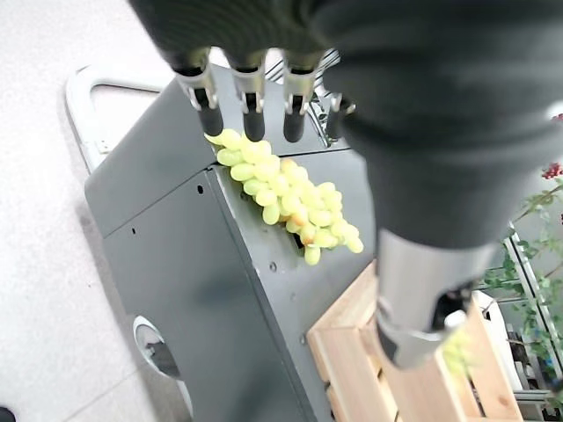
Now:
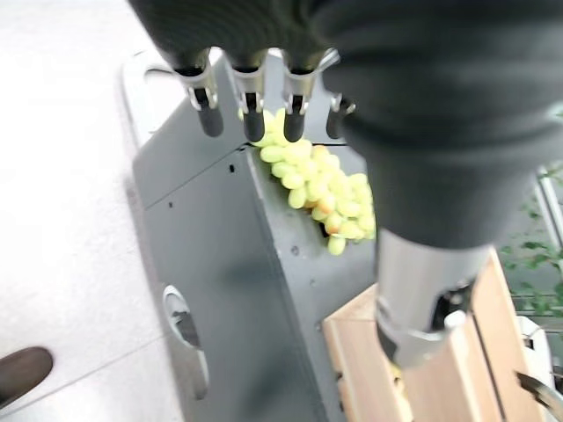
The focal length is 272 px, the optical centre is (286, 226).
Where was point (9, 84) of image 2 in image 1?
out of view
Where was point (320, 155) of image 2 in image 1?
[289, 168]
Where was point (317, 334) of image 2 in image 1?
[302, 348]
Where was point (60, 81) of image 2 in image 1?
out of view
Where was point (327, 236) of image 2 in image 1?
[302, 246]
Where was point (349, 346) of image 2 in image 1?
[336, 355]
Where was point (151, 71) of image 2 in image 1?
[99, 87]
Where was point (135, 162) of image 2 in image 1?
[88, 186]
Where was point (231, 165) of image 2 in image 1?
[199, 186]
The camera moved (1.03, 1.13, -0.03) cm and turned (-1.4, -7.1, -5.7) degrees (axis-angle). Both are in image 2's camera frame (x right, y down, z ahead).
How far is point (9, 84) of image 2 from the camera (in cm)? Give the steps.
Match in image 1: out of view, so can't triangulate
Depth by eye ≈ 53.3 cm
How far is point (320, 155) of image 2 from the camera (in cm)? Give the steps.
Match in image 1: (289, 168)
Lens distortion: small
Corrected for the turn = (289, 168) rotated by (1.4, 7.1, 5.7) degrees = (329, 163)
Parallax in x = 329 − 320 = 9 px, too small to triangulate
Depth by eye ≈ 34.1 cm
